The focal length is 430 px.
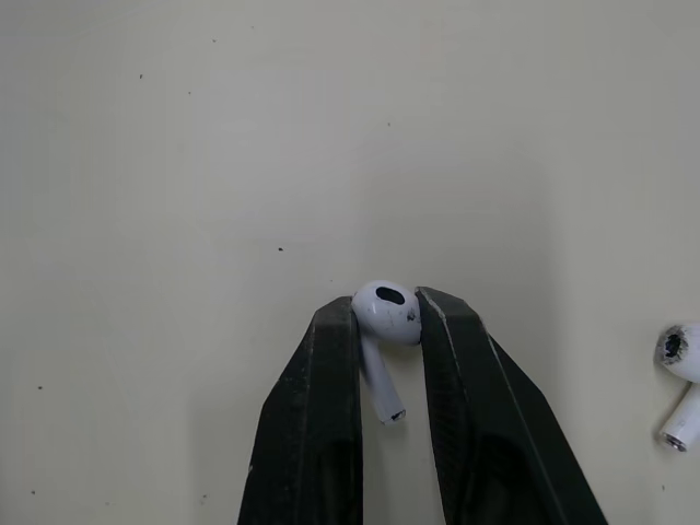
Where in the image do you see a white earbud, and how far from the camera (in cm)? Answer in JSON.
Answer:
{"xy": [384, 313], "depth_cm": 9.0}

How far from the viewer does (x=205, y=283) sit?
102mm

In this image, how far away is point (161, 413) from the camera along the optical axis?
100 mm

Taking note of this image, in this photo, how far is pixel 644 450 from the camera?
10.4 centimetres

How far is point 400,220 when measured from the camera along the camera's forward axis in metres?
0.104

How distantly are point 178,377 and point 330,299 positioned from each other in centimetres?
4.0

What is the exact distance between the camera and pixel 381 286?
0.094m

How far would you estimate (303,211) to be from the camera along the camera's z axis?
10.4cm

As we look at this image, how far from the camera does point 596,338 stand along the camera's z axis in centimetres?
10.4

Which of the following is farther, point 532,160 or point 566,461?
point 532,160

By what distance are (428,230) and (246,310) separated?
0.048 meters

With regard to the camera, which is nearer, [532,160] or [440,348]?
[440,348]

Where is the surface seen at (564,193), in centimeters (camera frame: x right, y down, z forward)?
(5.3, -1.7, 10.7)

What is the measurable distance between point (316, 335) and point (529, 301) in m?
0.057

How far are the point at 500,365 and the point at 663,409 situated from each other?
68mm

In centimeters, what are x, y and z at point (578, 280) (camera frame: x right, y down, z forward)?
(5.6, 0.4, 10.5)

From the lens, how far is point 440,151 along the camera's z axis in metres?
0.106
